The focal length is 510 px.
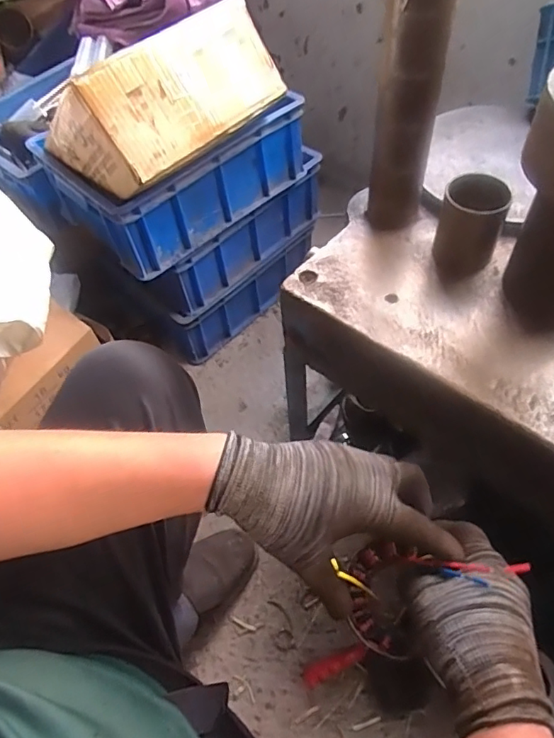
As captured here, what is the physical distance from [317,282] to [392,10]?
0.272 metres

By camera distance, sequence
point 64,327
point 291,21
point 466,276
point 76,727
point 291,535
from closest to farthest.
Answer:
point 76,727, point 291,535, point 466,276, point 64,327, point 291,21

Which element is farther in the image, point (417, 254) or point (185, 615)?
point (185, 615)

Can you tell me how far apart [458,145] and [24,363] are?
0.719m

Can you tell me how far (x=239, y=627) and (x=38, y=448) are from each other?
1.840ft

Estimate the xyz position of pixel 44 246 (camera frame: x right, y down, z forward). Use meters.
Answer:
(-0.327, -0.172, 0.719)

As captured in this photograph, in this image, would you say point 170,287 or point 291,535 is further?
point 170,287

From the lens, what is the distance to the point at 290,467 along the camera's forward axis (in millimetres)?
373

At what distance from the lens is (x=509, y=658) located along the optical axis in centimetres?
31.9

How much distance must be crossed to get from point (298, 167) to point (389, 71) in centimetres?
45.1

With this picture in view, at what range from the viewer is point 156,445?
0.384m

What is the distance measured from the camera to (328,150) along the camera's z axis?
141.4cm

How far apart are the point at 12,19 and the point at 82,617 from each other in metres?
1.418

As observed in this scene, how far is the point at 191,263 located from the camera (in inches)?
35.43

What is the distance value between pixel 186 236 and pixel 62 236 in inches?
14.10

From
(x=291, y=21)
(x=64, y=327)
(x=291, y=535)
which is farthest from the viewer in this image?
(x=291, y=21)

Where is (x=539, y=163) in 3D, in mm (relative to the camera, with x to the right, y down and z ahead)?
(224, -175, 437)

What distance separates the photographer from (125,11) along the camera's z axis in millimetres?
1071

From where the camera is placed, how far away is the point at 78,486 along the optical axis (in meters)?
0.367

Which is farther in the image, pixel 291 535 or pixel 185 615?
pixel 185 615

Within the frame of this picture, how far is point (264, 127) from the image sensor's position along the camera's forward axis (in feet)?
2.761

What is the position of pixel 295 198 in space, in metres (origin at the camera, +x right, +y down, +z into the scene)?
(0.038, -0.344, 1.032)

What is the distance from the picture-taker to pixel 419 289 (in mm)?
587
